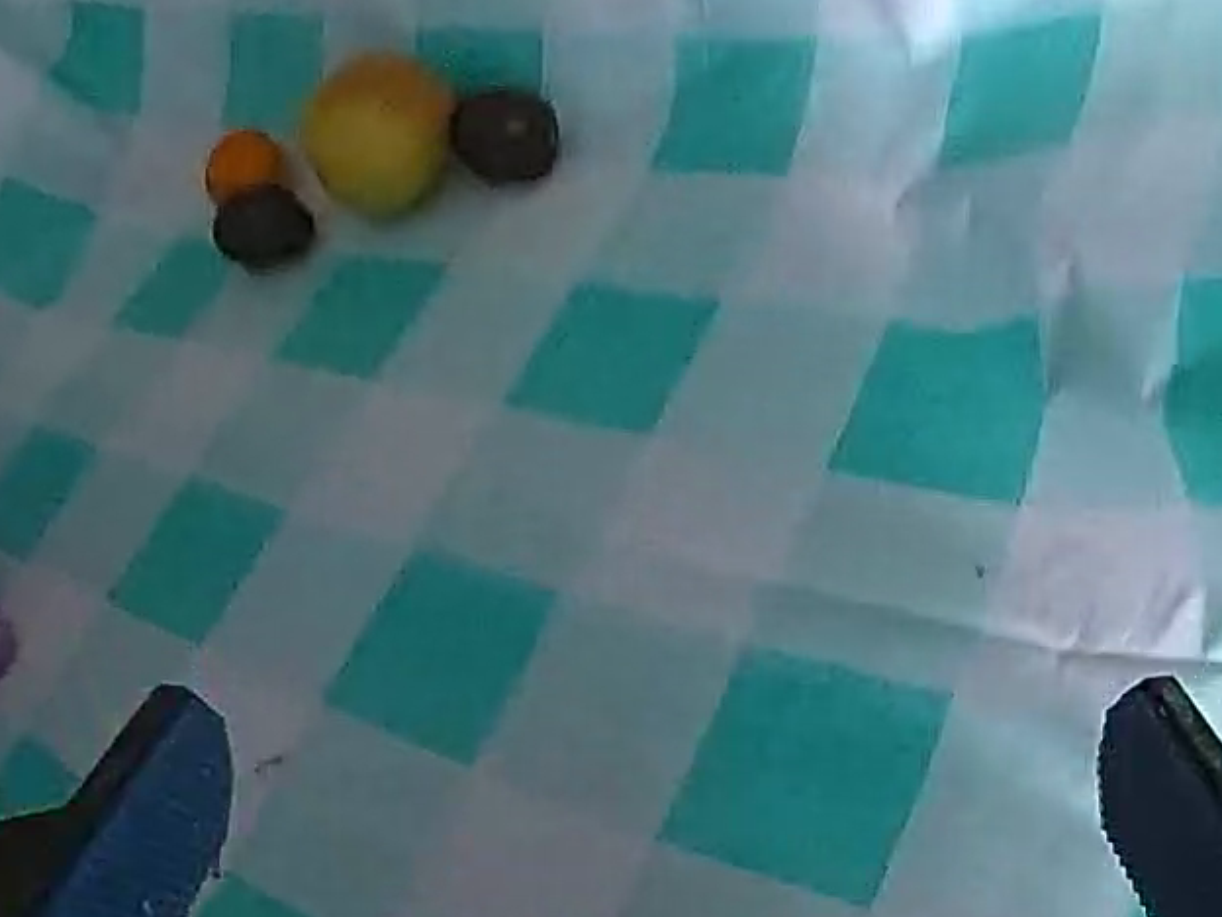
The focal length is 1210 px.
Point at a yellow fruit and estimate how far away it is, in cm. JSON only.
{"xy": [373, 126], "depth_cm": 43.6}
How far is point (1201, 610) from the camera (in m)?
0.252
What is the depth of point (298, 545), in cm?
36.8
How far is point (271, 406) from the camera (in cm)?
41.6
